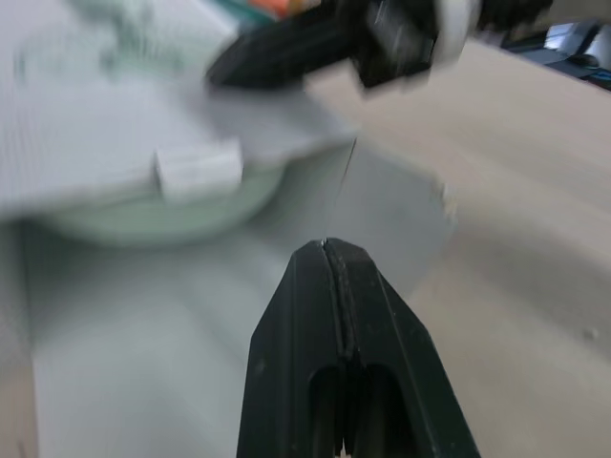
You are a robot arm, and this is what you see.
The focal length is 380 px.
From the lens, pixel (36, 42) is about 19.2 centimetres away.
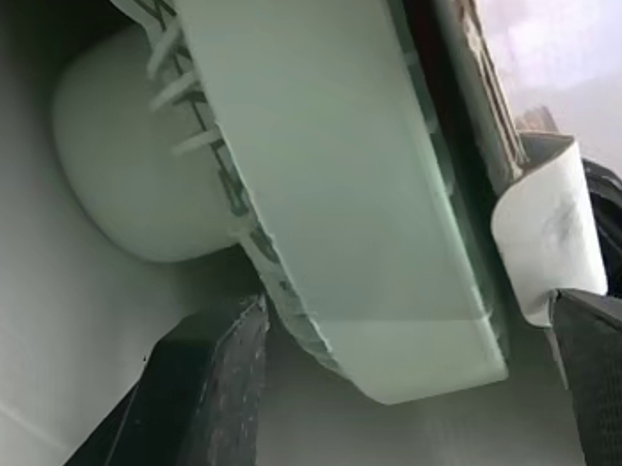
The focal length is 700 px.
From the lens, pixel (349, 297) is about 9.9 centimetres away.
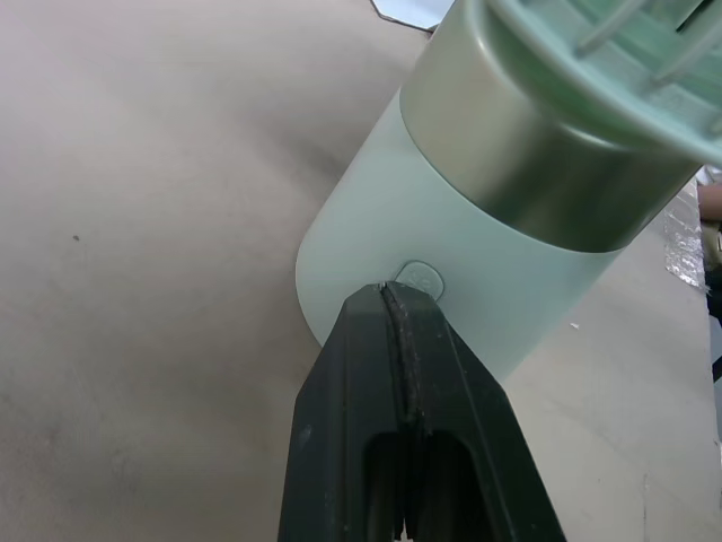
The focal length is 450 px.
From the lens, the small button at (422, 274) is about 9.8 centimetres away.
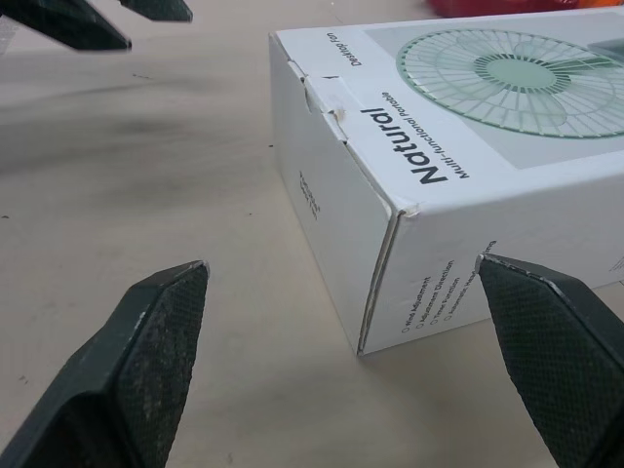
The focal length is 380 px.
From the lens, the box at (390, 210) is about 11.2 centimetres away.
